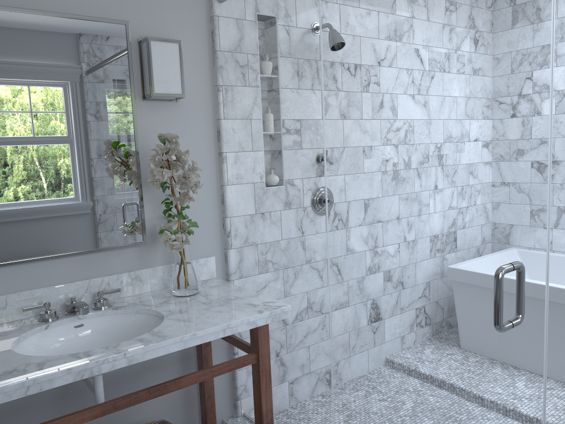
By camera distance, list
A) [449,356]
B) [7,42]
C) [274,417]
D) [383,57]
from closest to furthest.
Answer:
[7,42]
[449,356]
[274,417]
[383,57]

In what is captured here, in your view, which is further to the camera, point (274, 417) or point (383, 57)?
point (383, 57)

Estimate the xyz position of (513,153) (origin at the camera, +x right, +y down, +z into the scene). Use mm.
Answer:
(2435, -614, 5159)

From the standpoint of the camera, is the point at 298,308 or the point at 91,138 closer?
the point at 91,138

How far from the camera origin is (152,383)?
232 centimetres

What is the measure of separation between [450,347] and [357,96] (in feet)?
8.74

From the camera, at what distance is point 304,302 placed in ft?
14.5

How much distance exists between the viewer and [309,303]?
439cm

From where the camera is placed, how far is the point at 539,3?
17.8 ft

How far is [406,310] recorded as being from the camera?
439 cm

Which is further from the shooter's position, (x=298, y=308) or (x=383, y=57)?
(x=383, y=57)

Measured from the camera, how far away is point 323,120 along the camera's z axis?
17.8ft

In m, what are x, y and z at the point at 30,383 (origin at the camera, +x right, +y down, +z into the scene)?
(-0.73, 0.49, 1.41)

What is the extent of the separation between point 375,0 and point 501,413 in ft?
14.4

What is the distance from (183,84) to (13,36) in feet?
2.22

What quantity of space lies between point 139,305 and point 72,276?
308 millimetres

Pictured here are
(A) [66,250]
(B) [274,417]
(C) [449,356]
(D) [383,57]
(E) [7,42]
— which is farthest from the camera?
(D) [383,57]

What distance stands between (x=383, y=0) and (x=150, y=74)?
424 centimetres

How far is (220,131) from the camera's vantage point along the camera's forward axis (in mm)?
2398

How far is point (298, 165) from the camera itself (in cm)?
498

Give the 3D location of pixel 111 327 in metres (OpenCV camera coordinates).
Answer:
(-0.71, 0.48, 2.01)

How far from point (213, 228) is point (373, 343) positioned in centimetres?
236

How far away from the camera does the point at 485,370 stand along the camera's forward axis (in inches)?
150
